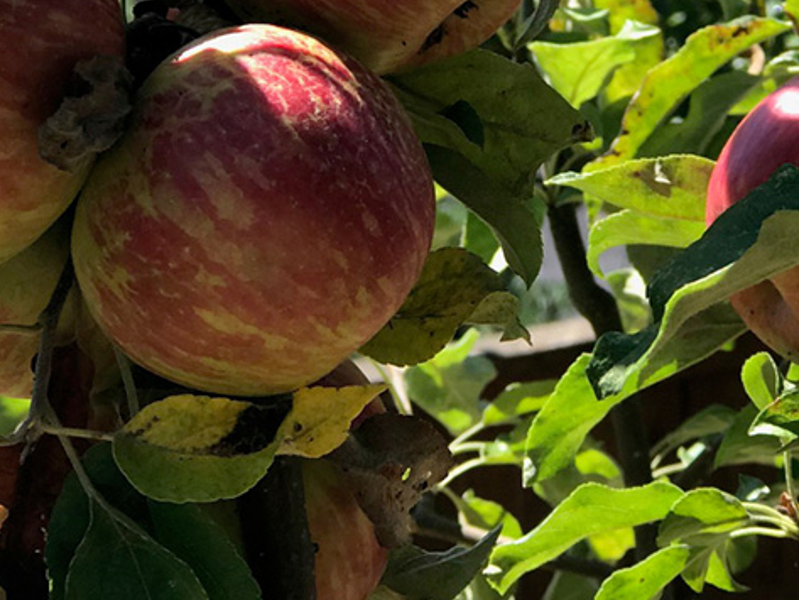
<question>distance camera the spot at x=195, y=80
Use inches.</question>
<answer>23.0 inches.</answer>
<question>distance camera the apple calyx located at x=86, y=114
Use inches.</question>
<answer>22.9 inches.</answer>
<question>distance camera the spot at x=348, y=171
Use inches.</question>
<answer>23.0 inches.</answer>
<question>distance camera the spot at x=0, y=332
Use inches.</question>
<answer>25.1 inches.</answer>
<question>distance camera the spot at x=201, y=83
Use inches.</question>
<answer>22.9 inches.</answer>
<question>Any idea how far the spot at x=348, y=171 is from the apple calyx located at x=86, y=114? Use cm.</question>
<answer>5.4 centimeters.</answer>
